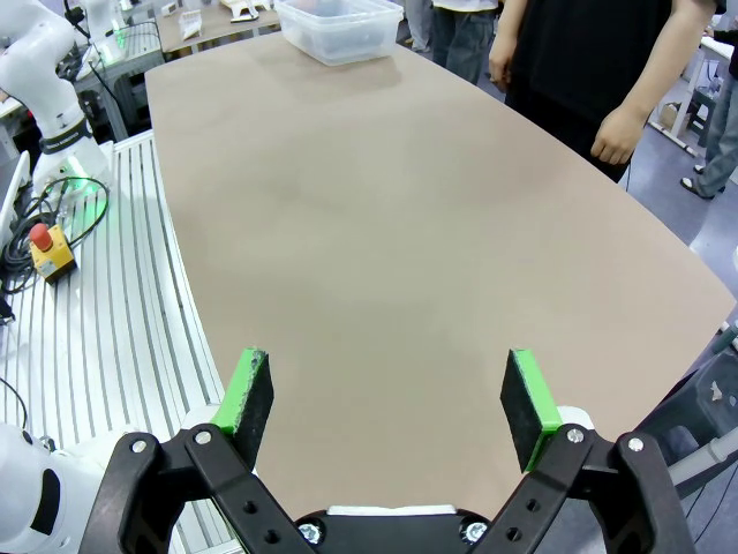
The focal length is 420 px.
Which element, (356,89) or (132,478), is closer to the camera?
(132,478)

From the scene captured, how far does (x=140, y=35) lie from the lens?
1.671 m

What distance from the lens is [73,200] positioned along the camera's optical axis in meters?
0.759

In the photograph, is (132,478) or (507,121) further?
(507,121)

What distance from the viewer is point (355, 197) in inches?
20.27

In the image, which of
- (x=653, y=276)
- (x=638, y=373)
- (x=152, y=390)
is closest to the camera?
(x=638, y=373)

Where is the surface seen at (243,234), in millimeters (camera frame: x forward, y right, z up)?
(475, -150, 62)

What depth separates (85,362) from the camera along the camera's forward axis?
522 mm

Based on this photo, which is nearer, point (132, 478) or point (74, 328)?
point (132, 478)

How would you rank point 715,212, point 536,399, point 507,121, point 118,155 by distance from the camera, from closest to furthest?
point 536,399 → point 507,121 → point 118,155 → point 715,212

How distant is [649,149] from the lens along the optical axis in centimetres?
232.5

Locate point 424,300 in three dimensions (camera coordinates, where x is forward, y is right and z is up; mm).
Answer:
(415, 54, -13)

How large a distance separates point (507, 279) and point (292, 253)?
0.779ft

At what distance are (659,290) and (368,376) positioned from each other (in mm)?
365

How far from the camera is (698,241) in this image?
5.802 ft

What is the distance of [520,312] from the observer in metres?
0.405

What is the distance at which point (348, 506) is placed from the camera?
0.959 ft

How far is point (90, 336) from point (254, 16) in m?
1.684

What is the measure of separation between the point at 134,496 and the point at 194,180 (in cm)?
55.4

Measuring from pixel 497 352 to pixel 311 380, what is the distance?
6.82 inches

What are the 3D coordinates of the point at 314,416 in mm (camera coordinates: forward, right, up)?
(339, -48, -109)

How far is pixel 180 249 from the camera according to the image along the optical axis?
46.1 cm

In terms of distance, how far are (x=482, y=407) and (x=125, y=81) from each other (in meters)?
2.148
